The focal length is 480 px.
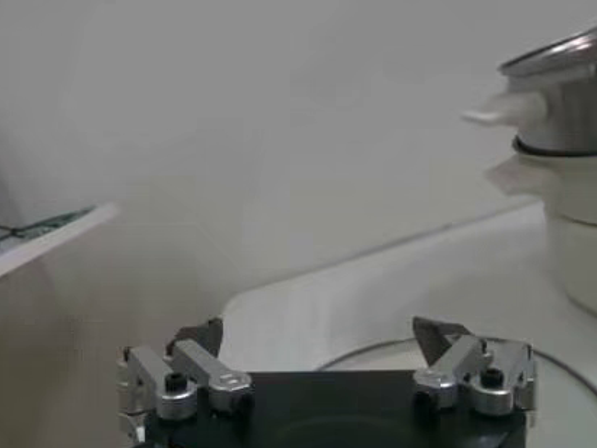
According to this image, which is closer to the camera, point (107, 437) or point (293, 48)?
point (293, 48)

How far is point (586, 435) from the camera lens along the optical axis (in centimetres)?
29.3

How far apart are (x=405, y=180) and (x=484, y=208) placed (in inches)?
4.93

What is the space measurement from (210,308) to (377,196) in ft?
1.090

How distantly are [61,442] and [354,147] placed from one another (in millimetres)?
778

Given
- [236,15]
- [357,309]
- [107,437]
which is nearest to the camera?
[357,309]

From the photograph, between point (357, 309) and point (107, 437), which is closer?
point (357, 309)

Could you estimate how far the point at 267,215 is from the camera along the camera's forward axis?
75.3 cm

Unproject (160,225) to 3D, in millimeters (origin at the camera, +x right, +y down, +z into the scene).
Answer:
(-226, 2, 777)

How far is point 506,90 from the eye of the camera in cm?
40.0

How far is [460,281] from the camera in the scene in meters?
0.543

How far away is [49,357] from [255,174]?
1.700 ft

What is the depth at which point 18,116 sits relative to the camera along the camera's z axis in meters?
0.757

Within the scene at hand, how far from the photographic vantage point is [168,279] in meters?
0.799

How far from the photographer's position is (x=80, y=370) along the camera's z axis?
2.831ft

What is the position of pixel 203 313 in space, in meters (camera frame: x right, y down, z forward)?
(-0.161, 0.151, 0.807)

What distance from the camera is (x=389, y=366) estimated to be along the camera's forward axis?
43.2 cm

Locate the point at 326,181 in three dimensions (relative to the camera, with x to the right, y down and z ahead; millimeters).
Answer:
(43, -64, 730)

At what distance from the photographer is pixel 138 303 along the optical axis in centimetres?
81.7

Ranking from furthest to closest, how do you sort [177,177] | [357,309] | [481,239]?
[177,177] > [481,239] > [357,309]

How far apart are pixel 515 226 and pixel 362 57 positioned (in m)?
0.314

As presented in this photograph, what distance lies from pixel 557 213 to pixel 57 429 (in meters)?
0.929
